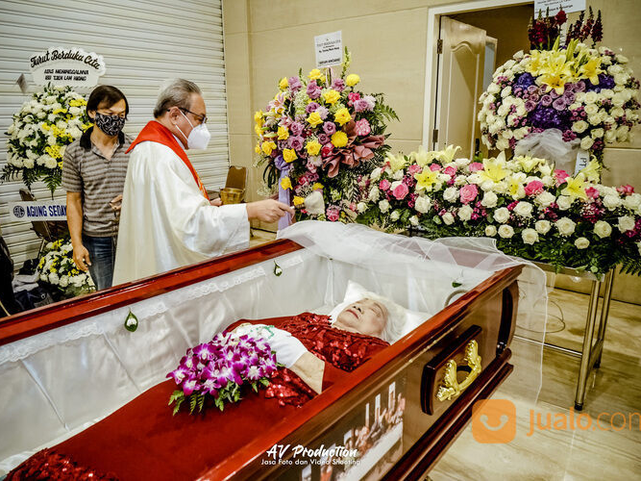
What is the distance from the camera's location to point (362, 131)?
2043mm

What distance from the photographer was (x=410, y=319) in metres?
2.03

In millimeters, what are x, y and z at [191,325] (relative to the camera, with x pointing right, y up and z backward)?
(-539, -356, -1751)

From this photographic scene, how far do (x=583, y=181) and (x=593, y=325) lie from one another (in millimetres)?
767

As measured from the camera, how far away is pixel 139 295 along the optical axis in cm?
156

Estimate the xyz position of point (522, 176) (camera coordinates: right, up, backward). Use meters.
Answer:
(0.97, 0.31, -2.06)

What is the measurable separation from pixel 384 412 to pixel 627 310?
11.4 ft

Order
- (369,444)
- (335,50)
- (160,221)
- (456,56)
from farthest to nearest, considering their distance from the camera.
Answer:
(456,56), (335,50), (160,221), (369,444)

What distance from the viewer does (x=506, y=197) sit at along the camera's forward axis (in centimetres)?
211

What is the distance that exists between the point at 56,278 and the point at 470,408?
2.97 meters

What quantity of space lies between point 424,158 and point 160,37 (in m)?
4.31

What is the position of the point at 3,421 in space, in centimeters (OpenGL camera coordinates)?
(-99, -57, -130)

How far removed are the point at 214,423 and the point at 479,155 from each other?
1856 millimetres

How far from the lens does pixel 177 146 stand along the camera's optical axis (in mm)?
2044

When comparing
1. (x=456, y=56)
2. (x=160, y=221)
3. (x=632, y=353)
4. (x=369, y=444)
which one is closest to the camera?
(x=369, y=444)

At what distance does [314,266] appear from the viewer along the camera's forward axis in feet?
7.73

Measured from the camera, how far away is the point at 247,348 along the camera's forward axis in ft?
4.61

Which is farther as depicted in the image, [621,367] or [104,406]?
[621,367]

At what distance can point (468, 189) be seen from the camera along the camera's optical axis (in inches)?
83.0

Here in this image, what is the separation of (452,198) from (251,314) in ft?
3.76

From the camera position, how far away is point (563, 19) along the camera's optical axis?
2405 millimetres

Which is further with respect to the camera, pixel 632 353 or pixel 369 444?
pixel 632 353

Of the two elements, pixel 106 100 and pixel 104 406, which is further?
pixel 106 100
